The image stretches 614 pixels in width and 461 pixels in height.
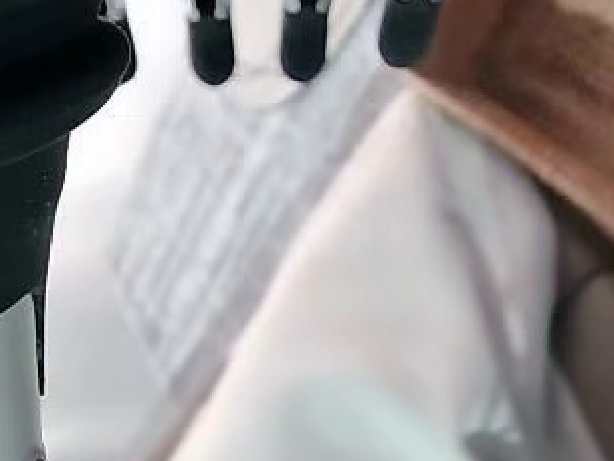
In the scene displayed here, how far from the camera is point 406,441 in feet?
1.15

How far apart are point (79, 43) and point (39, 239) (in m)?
0.02

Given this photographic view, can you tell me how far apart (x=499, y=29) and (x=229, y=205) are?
578 millimetres

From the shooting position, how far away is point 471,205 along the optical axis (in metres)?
0.44

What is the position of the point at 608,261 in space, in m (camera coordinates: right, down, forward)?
(0.185, 0.019, 0.427)

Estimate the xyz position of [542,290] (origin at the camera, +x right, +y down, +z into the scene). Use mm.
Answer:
(141, 36, 412)

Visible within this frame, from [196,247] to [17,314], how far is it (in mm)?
1049

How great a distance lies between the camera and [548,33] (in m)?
0.53

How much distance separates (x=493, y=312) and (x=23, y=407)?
0.36 meters

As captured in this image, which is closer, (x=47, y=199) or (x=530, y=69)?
(x=47, y=199)

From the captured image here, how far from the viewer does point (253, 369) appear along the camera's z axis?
1.373ft

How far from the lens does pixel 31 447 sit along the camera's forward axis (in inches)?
2.79

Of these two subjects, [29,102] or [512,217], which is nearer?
[29,102]

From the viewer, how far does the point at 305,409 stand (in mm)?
372

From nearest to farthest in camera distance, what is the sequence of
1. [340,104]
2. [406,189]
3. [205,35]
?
[205,35]
[406,189]
[340,104]

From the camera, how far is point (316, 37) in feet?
0.57

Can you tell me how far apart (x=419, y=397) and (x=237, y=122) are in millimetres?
736

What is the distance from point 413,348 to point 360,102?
20.27 inches

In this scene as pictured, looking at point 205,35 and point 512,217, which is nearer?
point 205,35

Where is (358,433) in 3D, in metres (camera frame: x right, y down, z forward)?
(0.027, 0.111, 0.356)

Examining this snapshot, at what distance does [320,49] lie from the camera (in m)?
0.18

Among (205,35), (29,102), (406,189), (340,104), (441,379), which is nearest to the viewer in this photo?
(29,102)

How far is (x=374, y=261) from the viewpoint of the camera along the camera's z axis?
1.380ft
